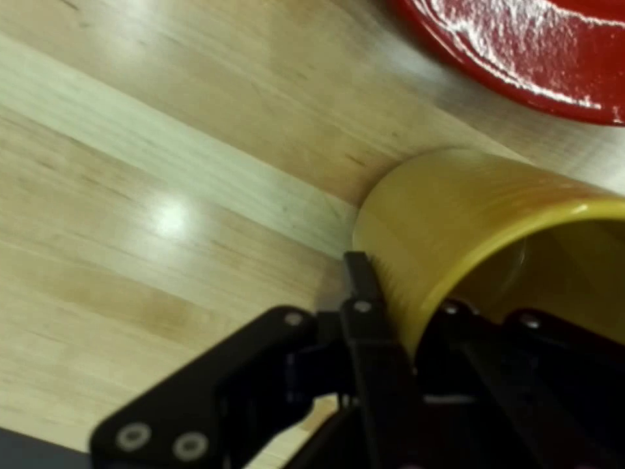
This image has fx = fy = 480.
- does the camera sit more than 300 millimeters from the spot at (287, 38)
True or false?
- False
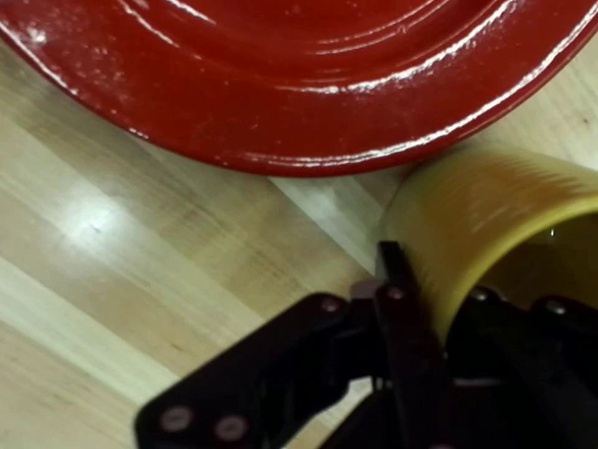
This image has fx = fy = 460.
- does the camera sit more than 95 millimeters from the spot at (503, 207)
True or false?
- True
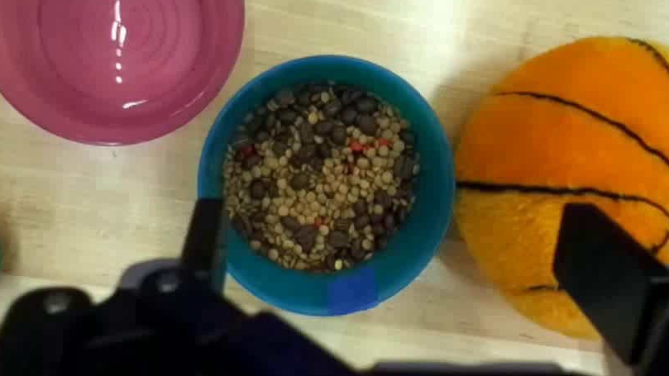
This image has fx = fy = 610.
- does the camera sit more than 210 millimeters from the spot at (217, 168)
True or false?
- True
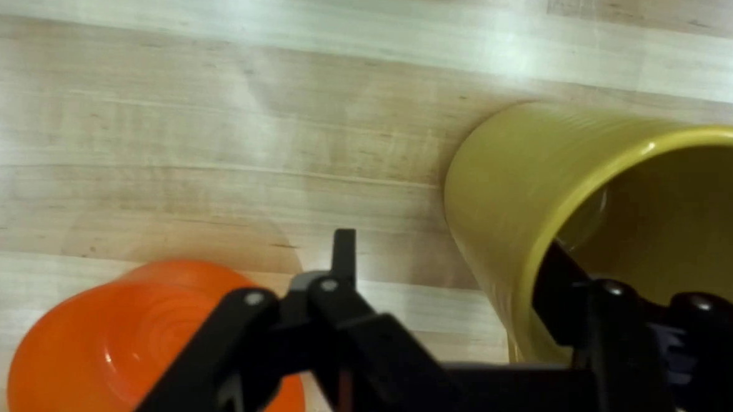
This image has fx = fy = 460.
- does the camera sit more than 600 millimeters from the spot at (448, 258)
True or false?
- False
